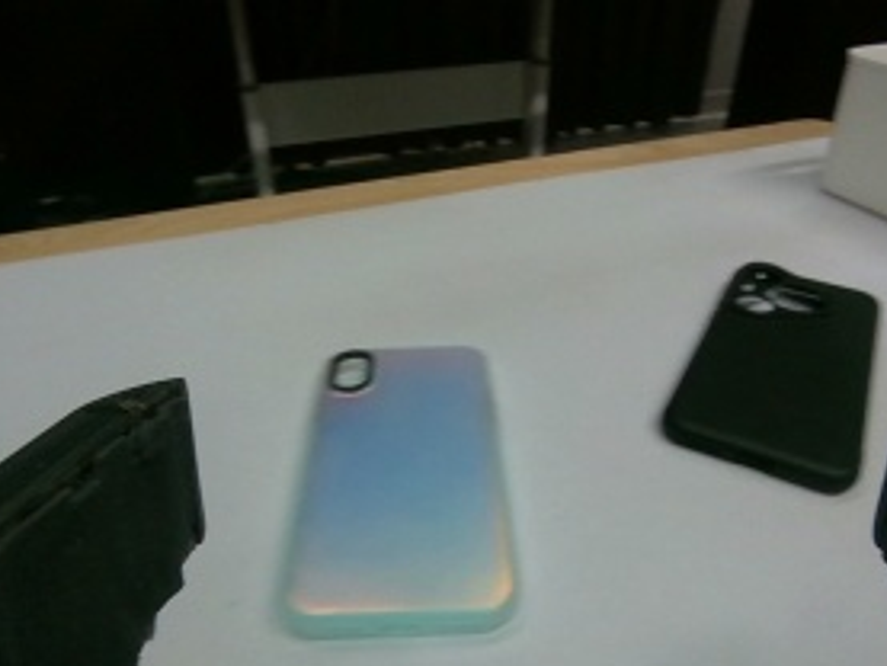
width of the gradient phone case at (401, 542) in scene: 7.3 centimeters
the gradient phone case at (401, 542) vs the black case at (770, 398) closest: the gradient phone case
